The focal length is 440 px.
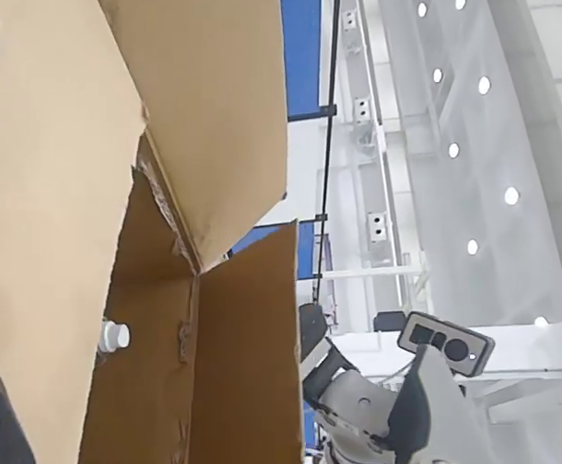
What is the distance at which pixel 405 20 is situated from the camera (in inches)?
362.62

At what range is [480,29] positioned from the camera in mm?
8191

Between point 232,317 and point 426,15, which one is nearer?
point 232,317

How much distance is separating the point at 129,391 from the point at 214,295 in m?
0.112

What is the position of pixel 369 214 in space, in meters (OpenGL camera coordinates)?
(1.515, 0.271, -8.253)

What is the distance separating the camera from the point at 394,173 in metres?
8.570

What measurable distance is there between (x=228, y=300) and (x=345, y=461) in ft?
0.538

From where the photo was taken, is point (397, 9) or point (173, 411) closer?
point (173, 411)

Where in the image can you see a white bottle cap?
(112, 334)

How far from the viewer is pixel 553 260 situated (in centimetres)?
698.4

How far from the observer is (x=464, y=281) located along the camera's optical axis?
785.6cm

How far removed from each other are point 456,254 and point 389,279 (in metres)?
1.133

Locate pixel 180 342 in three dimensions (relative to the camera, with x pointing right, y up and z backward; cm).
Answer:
(-8.4, -9.2, -36.1)

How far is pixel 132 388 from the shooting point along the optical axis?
1.125 feet

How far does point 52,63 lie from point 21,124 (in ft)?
0.129

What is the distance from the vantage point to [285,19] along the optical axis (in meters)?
2.644

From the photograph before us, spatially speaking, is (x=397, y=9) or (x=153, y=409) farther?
(x=397, y=9)

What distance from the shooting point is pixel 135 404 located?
13.12 inches
